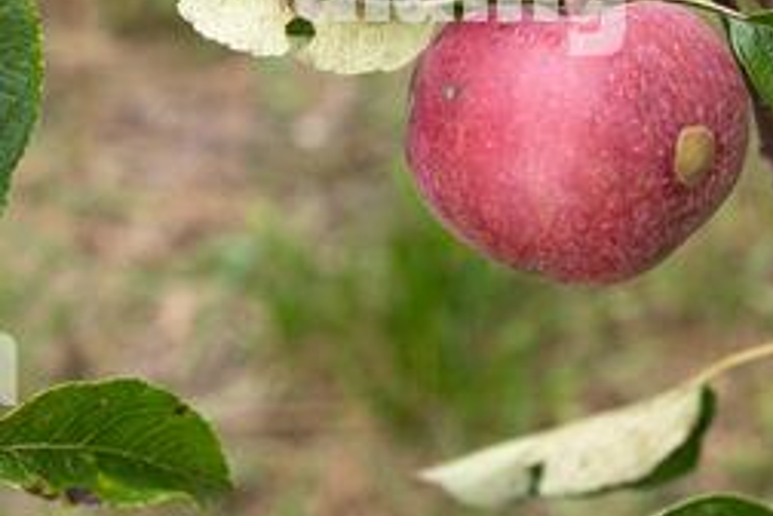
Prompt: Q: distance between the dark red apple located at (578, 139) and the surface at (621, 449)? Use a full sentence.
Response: Measured in 3D, the distance from the dark red apple located at (578, 139) to the surface at (621, 449) is 25.5 centimeters.

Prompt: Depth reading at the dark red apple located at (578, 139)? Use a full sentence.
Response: Along the camera's viewing axis, the dark red apple located at (578, 139) is 72.0 centimeters out.

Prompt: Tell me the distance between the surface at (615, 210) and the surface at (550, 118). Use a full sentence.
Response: The real-world distance between the surface at (615, 210) and the surface at (550, 118) is approximately 2.5 centimeters.

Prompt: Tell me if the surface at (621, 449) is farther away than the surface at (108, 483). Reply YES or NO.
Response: YES.

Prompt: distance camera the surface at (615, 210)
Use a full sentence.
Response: The z-distance from the camera to the surface at (615, 210) is 72.4 centimeters.

